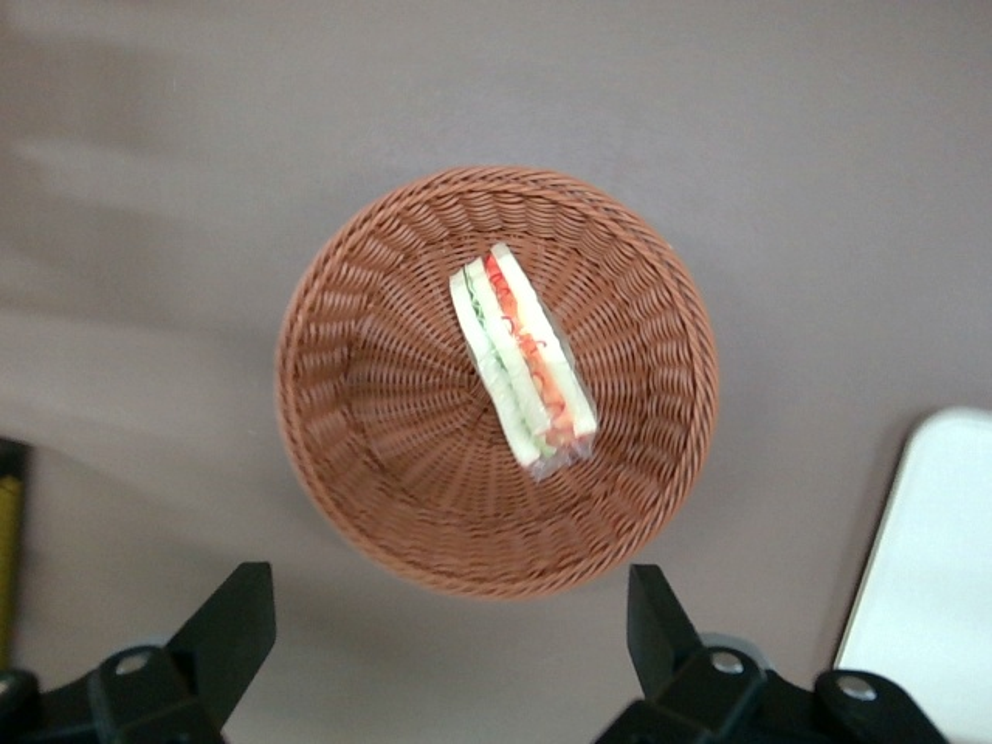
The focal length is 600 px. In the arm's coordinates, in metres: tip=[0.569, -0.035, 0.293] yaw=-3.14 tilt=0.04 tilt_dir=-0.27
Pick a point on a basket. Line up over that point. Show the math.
Basket: at (397, 448)
Going straight down, the gripper lands at: (495, 388)
Gap right in the picture: about -0.073 m
Gap up in the picture: about -0.043 m
Picture right, in the arm's axes = (cos(yaw), sin(yaw)) = (cos(-3.14), sin(-3.14)) = (-1.000, -0.002)
Picture up, in the arm's axes = (-sin(yaw), cos(yaw)) = (0.002, -1.000)
Move = gap right * picture right + gap up * picture up = -0.073 * (-1.000, -0.002) + (-0.043) * (0.002, -1.000) = (0.073, 0.043) m
New position = tip + move = (0.569, -0.035) + (0.073, 0.043) = (0.642, 0.008) m
Length of the move = sqrt(0.073^2 + 0.043^2) = 0.085 m
Lined up to begin with (within 0.02 m)? 0.085 >= 0.02, so no
